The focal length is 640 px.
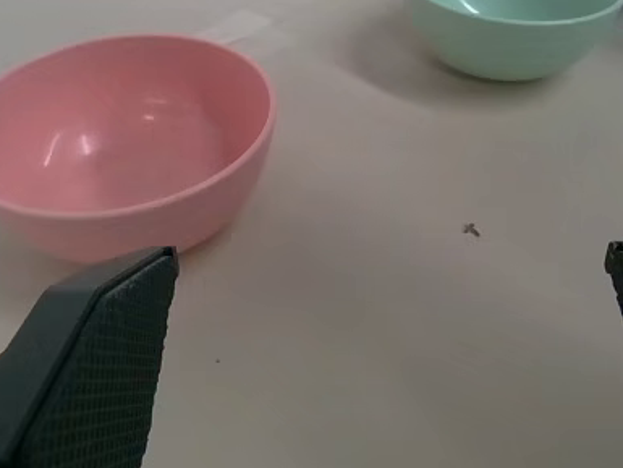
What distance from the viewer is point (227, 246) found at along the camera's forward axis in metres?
0.287

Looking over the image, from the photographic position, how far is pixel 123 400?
3.11 inches

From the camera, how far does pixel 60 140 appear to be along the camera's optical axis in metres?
0.328

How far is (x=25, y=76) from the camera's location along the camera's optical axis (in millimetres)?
315

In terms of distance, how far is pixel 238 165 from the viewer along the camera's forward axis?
0.251 meters

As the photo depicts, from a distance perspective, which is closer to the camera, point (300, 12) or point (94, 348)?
point (94, 348)

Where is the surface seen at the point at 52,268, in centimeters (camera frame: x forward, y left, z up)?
(28.4, 11.3, -1.5)

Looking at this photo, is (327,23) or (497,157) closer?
(497,157)

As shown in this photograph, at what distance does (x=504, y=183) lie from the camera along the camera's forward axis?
0.312 metres

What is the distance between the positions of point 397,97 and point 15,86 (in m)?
0.203

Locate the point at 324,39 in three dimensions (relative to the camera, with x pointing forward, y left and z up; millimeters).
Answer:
(421, -9, 130)

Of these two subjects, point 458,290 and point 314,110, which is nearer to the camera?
point 458,290

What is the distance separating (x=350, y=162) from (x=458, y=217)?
0.065 metres

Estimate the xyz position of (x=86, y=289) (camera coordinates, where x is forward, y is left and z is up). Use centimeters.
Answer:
(7.8, 2.7, -0.7)

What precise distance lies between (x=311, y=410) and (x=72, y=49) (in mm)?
219

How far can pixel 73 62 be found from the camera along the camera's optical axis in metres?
0.329

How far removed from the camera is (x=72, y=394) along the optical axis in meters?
0.066

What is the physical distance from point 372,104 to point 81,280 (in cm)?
30.1

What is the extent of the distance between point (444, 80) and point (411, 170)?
9.1 cm

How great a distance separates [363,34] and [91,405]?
1.278 ft

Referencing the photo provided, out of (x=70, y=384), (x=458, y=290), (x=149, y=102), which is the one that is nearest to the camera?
(x=70, y=384)

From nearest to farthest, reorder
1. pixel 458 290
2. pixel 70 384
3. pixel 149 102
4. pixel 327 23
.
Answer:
pixel 70 384
pixel 458 290
pixel 149 102
pixel 327 23

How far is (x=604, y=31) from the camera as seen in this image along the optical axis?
341 millimetres
